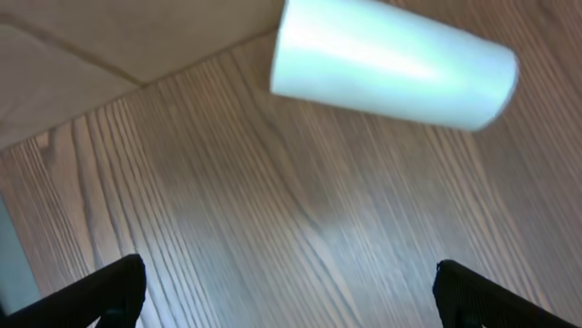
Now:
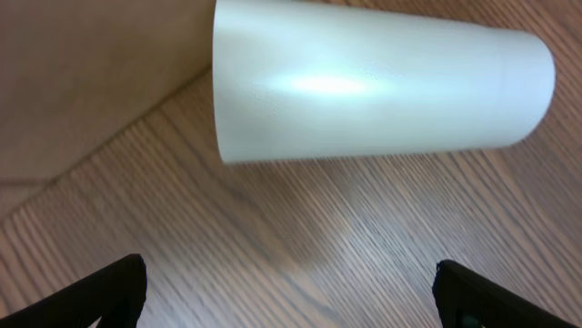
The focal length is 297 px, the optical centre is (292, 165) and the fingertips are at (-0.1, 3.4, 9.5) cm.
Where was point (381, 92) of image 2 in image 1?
[386, 66]
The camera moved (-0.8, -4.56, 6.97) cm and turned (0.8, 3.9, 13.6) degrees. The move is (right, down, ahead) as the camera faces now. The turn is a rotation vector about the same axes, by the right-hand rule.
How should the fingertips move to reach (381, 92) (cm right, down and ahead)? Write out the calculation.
Match in image 1: (386, 66)
Lens distortion: small
With the camera's turn undone = (386, 66) rotated by (-0.8, -3.9, -13.6) degrees = (339, 56)
Disparity in x = 339 - 381 = -42 px
Pixels from centre = 339 - 292 = 47 px
Depth = (focal length * move right - pixels from centre * move ahead) / disparity = (297 * (-0.8) - 47 * 6.97) / (-42) = (-237.6 - 327.59) / (-42) = -565.19 / (-42) = 13.5 cm
Right of the camera = (x - centre x) * depth / focal length = (381 - 292) * 13.5 / 297 = 4.0 cm
Down from the camera = (y - centre y) * depth / focal length = (92 - 165) * 13.5 / 297 = -3.3 cm
Offset = (right, down, depth) - fingertips = (4.0, -3.3, 13.5) - (-0.1, 3.4, 9.5) = (4.1, -6.7, 4.0) cm
Would closing now pinch that exact spot? no
